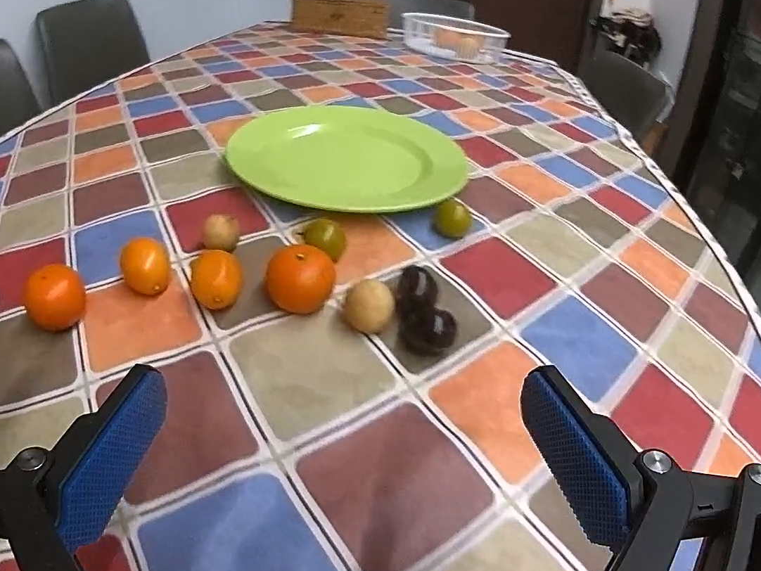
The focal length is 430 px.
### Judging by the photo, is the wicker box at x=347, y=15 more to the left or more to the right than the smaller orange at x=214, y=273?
right

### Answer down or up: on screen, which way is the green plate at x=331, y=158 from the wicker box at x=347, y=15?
down

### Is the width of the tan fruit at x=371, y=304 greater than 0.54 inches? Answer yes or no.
yes

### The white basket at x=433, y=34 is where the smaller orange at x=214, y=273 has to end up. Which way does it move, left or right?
right

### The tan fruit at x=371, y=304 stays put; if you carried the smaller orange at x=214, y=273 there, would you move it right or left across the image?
right

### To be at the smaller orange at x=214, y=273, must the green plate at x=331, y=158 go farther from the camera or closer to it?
closer

